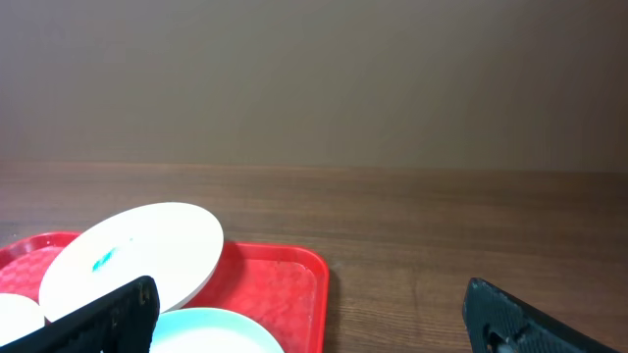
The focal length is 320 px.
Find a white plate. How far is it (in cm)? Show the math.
Pixel: (148, 256)
Opposite edges: (50, 266), (220, 253)
Size in the image = sqrt((220 - 50)**2 + (266 - 253)**2) = 170 px
True size ~ 18.6 cm
Depth = focal length * true size / size in the image = 320 * 18.6 / 170 = 35.0 cm
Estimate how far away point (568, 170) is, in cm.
57.3
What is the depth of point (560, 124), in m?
0.538
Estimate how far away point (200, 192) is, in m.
0.549
